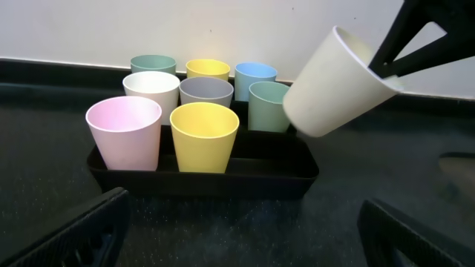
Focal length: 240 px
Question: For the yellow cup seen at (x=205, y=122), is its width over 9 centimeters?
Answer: No.

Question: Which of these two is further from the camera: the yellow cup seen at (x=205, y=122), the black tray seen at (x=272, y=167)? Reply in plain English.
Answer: Seen from the camera, of the yellow cup seen at (x=205, y=122) and the black tray seen at (x=272, y=167) the further one is the black tray.

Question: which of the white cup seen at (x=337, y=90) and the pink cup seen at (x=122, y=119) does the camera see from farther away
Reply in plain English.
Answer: Given the white cup seen at (x=337, y=90) and the pink cup seen at (x=122, y=119), the farther one from the lens is the pink cup.

